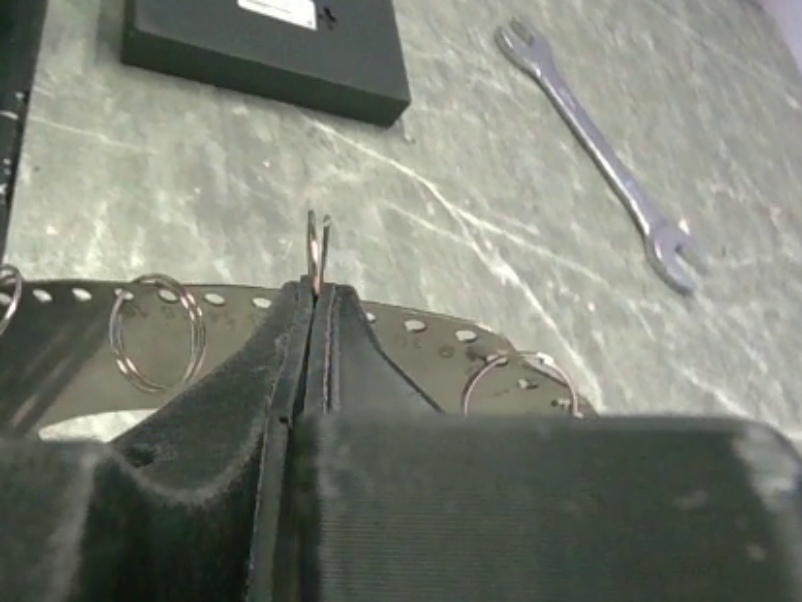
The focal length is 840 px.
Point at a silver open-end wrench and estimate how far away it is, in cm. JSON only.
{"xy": [524, 45], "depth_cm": 60.3}
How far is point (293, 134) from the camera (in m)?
0.454
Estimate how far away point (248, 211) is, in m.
0.412
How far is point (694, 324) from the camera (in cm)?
53.4
